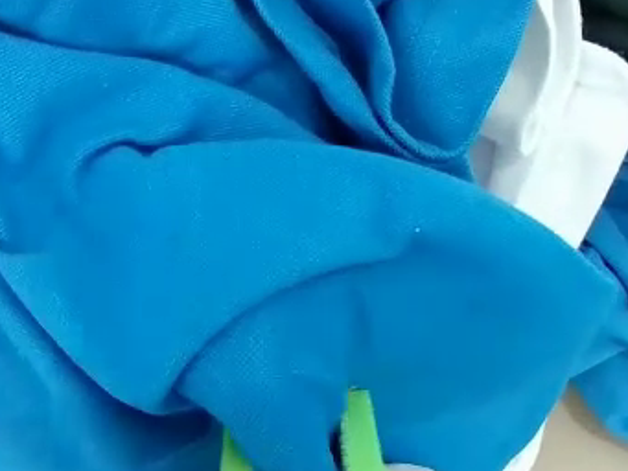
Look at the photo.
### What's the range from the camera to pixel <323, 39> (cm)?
Estimated at 13.9 centimetres.

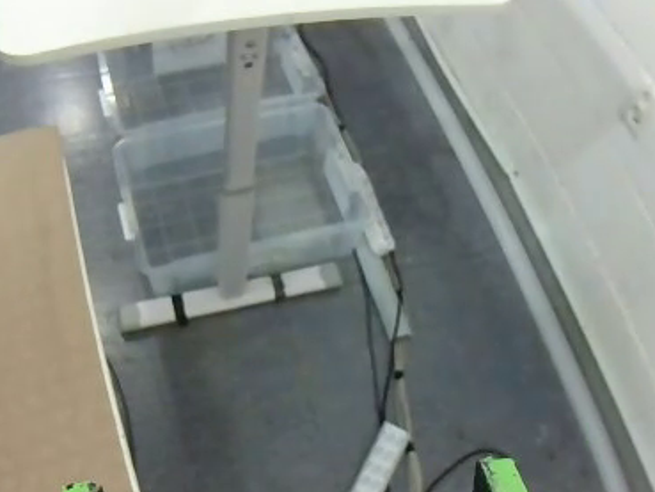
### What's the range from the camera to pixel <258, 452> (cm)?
Estimated at 126.8 centimetres.

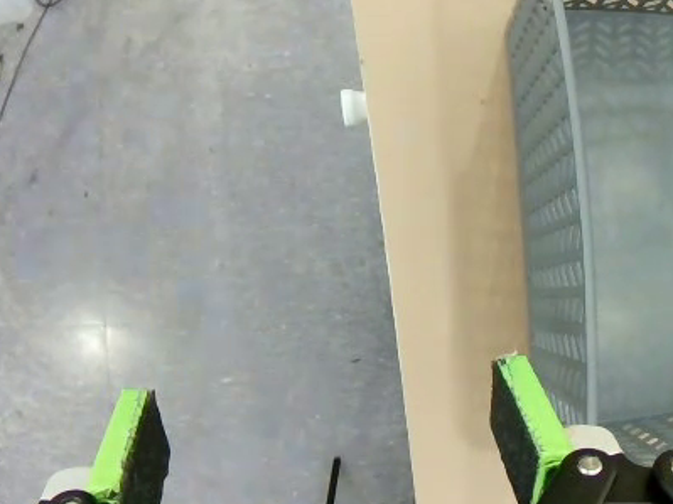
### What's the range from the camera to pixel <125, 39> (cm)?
Estimated at 131.5 centimetres.

